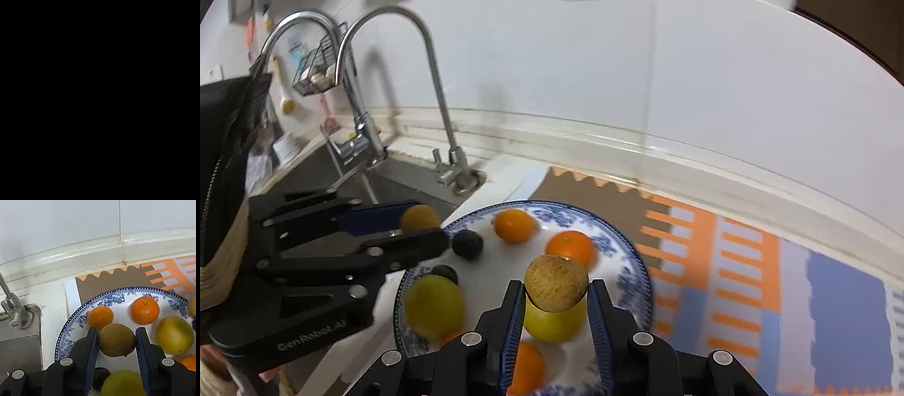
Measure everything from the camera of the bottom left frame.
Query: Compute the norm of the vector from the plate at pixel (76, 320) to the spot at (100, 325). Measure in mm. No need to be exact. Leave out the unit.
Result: 40
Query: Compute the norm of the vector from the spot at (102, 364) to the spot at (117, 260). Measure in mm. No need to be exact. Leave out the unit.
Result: 217
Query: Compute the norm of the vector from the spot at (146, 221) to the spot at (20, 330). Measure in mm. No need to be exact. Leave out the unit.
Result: 321
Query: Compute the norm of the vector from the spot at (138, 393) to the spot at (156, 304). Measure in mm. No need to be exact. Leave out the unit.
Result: 125
